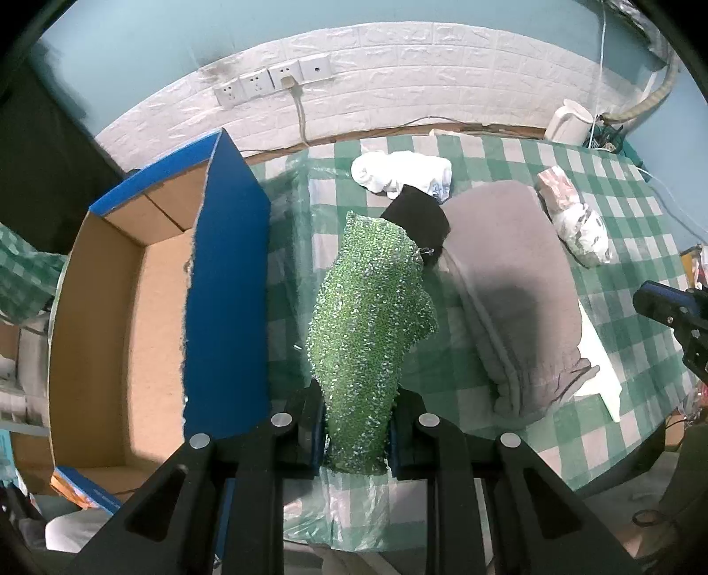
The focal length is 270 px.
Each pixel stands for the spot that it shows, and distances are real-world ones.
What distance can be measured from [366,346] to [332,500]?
0.516 ft

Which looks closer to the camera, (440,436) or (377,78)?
(440,436)

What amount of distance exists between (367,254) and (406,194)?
0.13 meters

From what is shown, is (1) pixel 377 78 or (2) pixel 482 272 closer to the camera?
(2) pixel 482 272

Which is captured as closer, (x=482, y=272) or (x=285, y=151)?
(x=482, y=272)

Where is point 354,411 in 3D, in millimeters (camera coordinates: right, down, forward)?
(1, 35, 78)

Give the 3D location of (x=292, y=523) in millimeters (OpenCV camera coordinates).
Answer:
(-50, 190, 165)

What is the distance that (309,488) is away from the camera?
0.18 metres

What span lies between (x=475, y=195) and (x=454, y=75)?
0.69m

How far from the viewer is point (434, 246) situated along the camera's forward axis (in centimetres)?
20.9

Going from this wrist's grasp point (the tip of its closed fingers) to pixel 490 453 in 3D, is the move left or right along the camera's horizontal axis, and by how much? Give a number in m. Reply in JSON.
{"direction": "right", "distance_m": 0.041}

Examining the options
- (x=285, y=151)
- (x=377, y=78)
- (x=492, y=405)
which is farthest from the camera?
(x=285, y=151)

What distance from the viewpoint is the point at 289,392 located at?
0.21 m

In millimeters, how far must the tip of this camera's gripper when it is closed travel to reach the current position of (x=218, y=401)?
79

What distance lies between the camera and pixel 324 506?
167 millimetres

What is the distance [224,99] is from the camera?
57.4 centimetres

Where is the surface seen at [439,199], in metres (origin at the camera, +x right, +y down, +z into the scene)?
(0.084, -0.095, 0.240)

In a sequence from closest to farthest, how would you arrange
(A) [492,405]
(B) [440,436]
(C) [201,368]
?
(B) [440,436]
(C) [201,368]
(A) [492,405]

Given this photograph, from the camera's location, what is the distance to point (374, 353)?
0.291ft

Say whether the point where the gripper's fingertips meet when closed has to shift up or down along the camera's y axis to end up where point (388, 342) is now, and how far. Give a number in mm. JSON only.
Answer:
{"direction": "up", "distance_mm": 19}

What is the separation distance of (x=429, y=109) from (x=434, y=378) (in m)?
0.86

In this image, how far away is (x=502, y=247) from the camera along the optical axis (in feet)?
0.61

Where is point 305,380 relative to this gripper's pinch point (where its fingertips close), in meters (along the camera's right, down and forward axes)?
(-0.037, 0.032, 0.078)

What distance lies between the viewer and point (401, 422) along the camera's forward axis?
78mm

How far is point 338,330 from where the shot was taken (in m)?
0.09

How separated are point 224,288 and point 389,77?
78.0 cm

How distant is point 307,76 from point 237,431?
32.14 inches
